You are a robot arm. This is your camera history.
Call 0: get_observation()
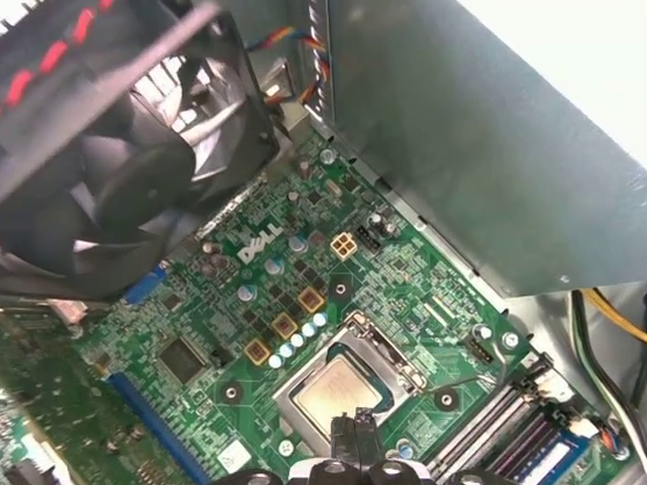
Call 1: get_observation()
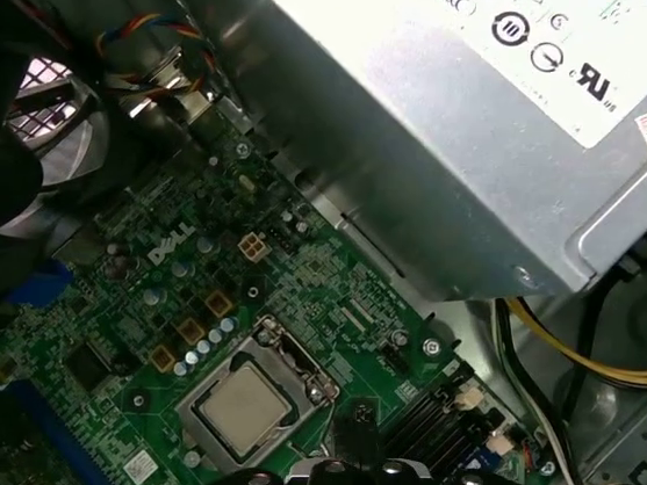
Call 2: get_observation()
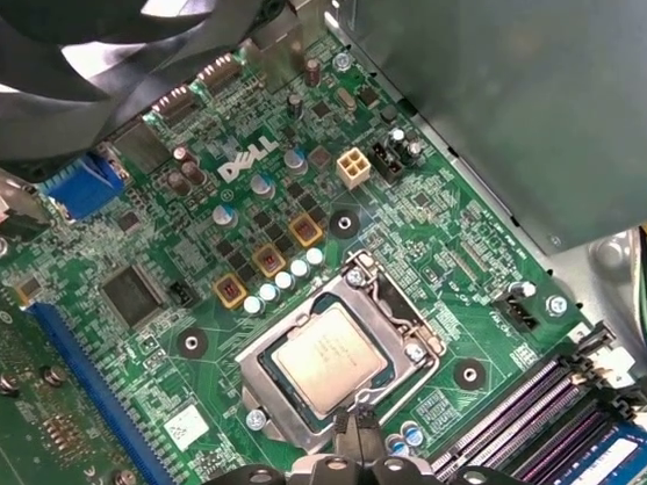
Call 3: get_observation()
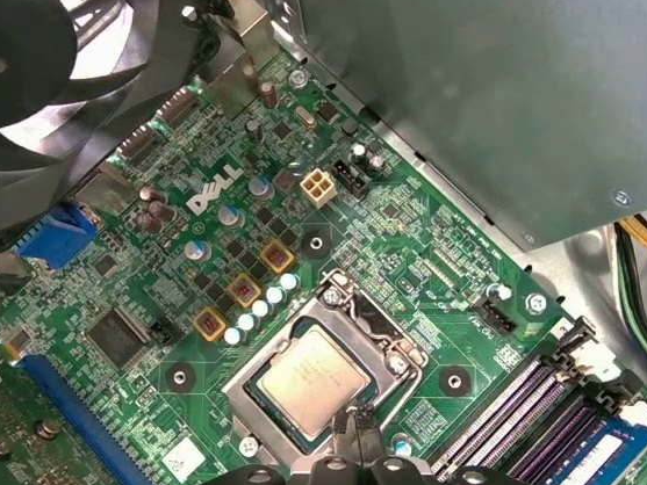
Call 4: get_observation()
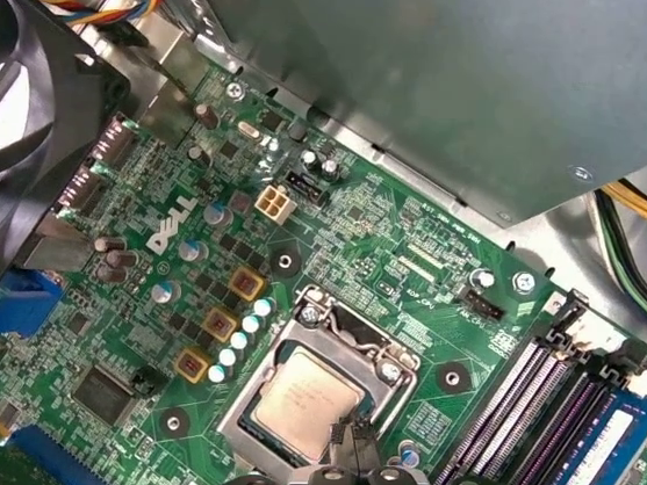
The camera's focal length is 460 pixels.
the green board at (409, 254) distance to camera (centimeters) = 17
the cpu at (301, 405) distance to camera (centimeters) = 17
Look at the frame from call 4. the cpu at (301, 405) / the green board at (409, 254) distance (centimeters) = 7
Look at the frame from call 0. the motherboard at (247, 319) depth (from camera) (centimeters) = 24
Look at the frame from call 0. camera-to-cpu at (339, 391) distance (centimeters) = 22
